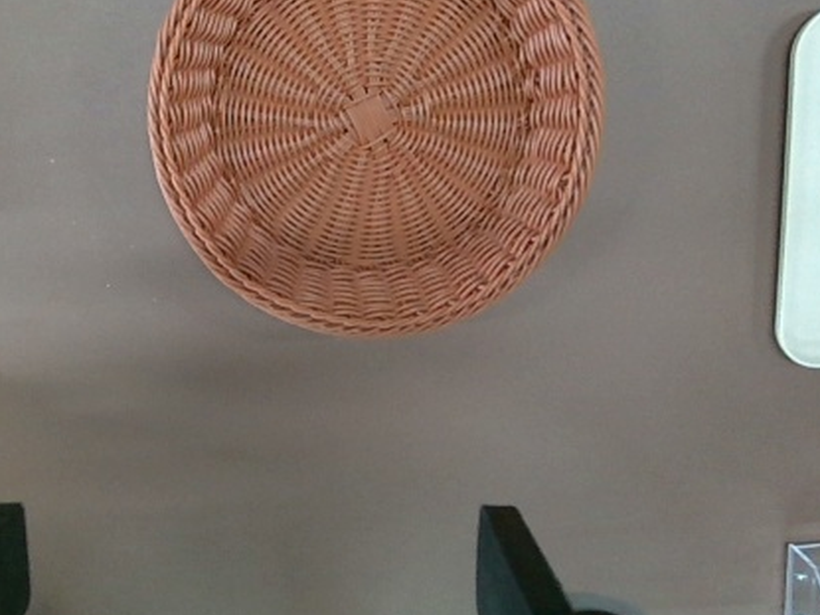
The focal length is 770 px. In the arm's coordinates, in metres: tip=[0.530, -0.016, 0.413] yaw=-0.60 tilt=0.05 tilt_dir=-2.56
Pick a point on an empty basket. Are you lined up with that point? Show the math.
Empty basket: pixel (376, 125)
Where the gripper would land: (306, 224)
Error right in the image ≈ 0.050 m
Error up in the image ≈ 0.070 m
Image right, in the arm's axes = (cos(yaw), sin(yaw)) = (cos(-0.60), sin(-0.60)) = (0.825, -0.565)
Image up, in the arm's axes = (-sin(yaw), cos(yaw)) = (0.565, 0.825)
Move = error right × image right + error up × image up = 0.050 × (0.825, -0.565) + 0.070 × (0.565, 0.825) = (0.081, 0.030) m
Goal = tip + move = (0.530, -0.016) + (0.081, 0.030) = (0.611, 0.014) m
Length of the move = √(0.081² + 0.030²) = 0.086 m
Lined up (within 0.02 m)? 0.086 ≥ 0.02, so no
